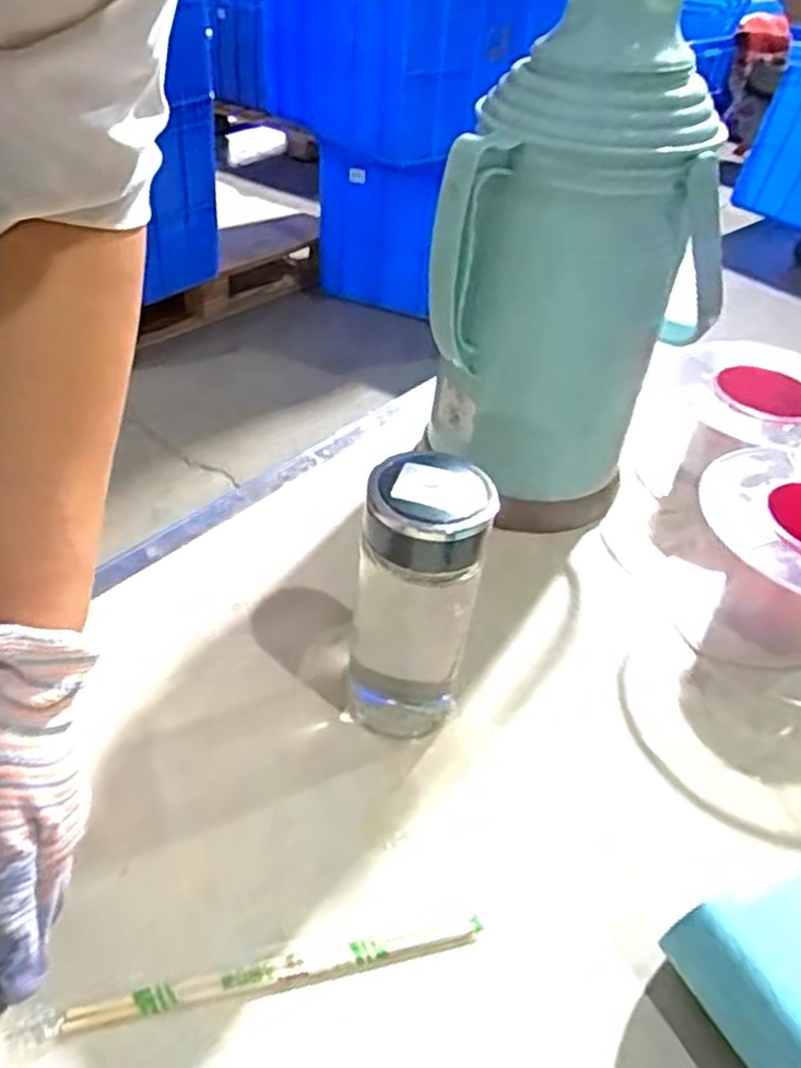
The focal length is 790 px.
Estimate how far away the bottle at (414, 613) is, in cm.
44.8
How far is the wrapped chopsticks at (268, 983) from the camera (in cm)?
36.7
